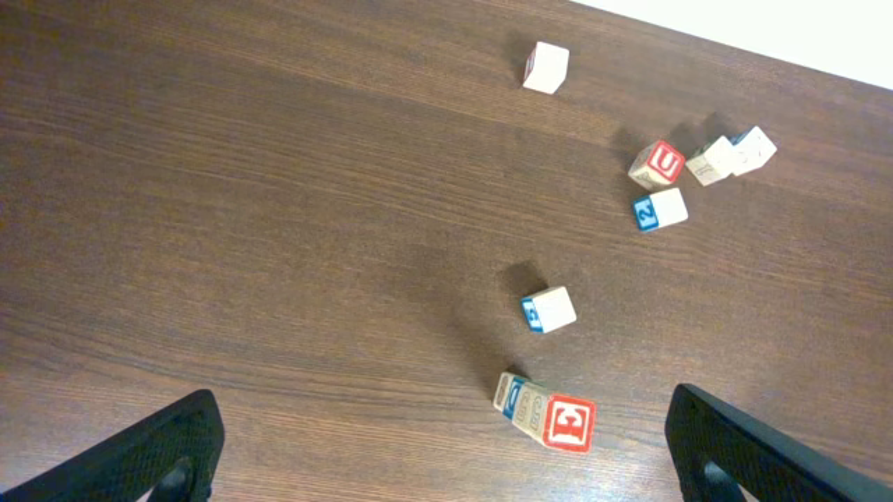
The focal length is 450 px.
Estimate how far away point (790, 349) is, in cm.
43.9
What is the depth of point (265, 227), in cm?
37.3
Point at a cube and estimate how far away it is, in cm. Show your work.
Pixel: (547, 62)
Edge pixels: (526, 63), (565, 73)
Apparent size = √((565 - 526)² + (73 - 63)²) = 40 px
Physical size ≈ 3.6 cm
Depth = focal length · physical size / apparent size = 450 · 3.6 / 40 = 40.5 cm
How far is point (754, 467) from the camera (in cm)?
7.0
